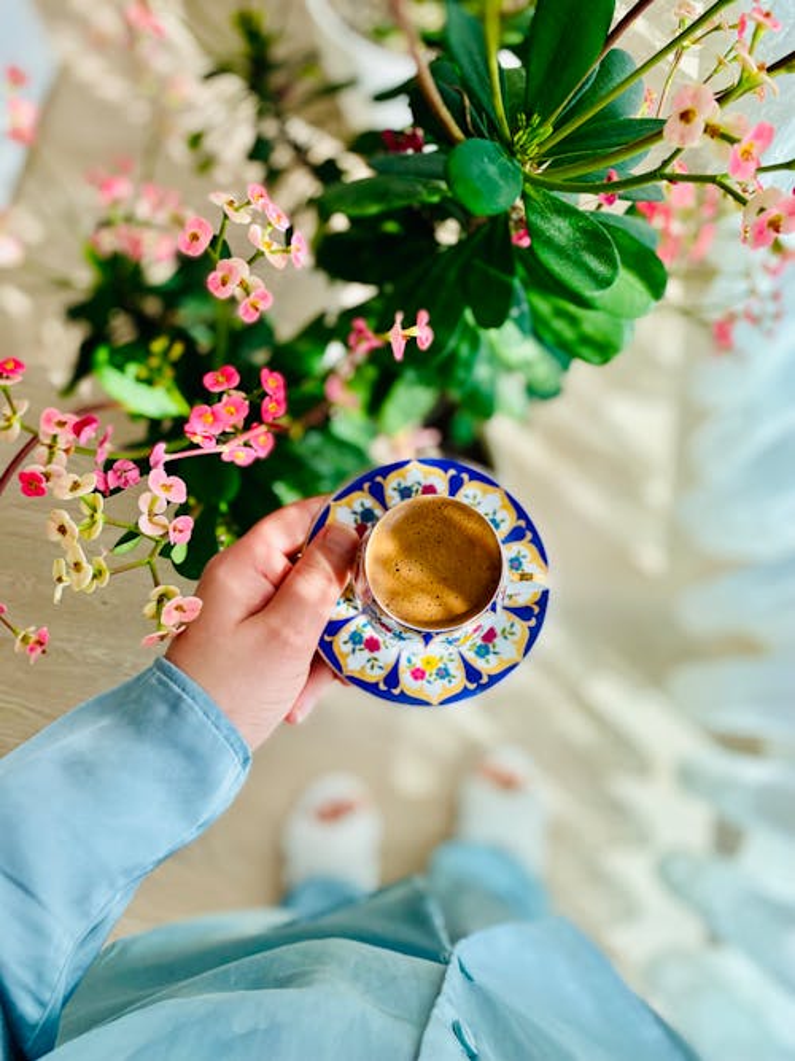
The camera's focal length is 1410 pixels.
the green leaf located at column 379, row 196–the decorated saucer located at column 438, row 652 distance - 0.226 meters
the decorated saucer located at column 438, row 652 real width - 0.120 meters
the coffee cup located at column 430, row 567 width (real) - 0.069 meters
